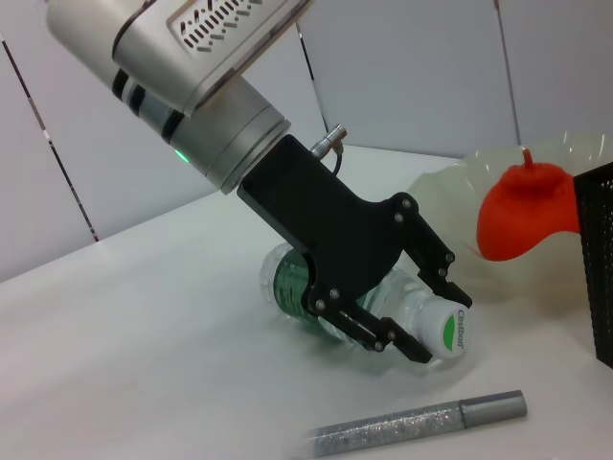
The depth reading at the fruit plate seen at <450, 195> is 20 inches.
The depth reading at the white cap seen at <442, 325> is 13 inches.
